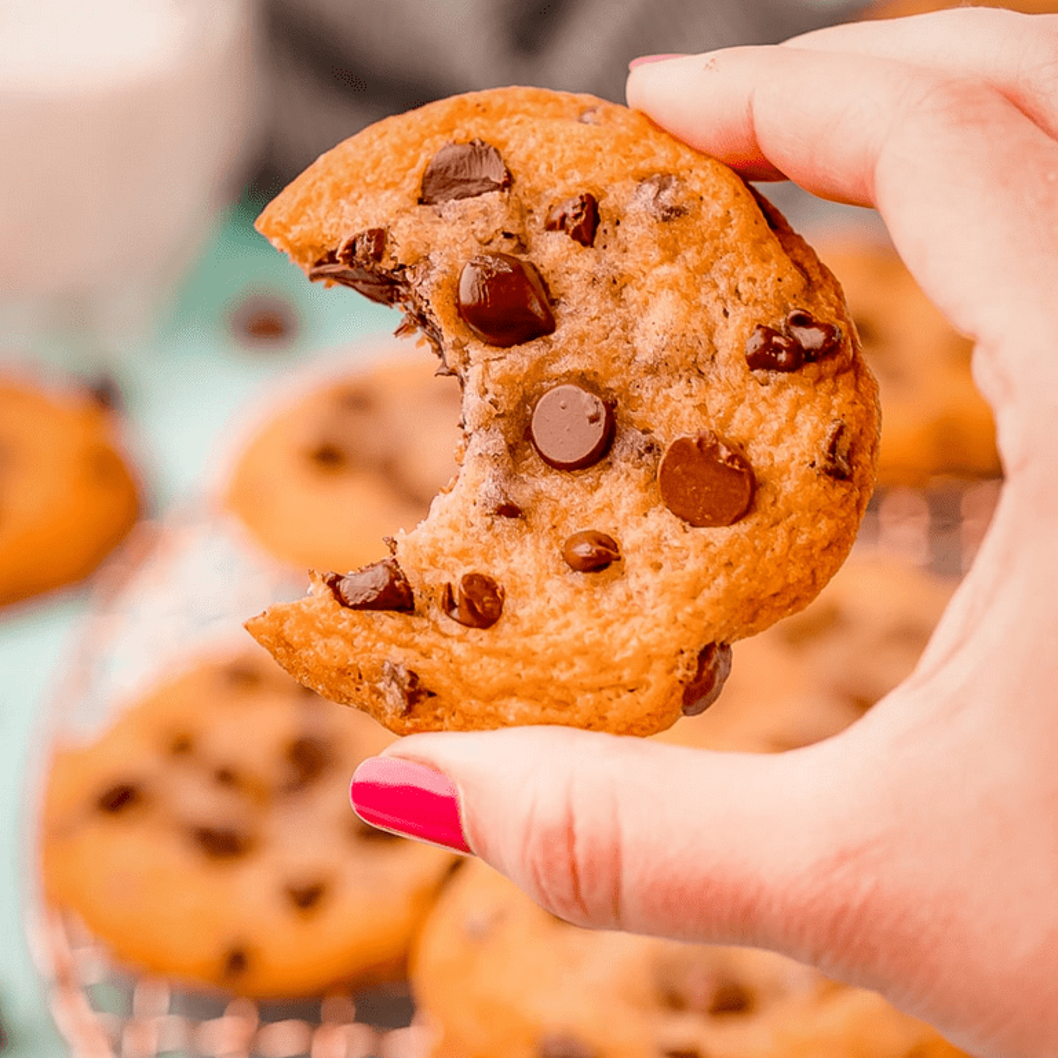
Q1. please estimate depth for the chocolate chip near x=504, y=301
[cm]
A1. About 20.0 centimeters.

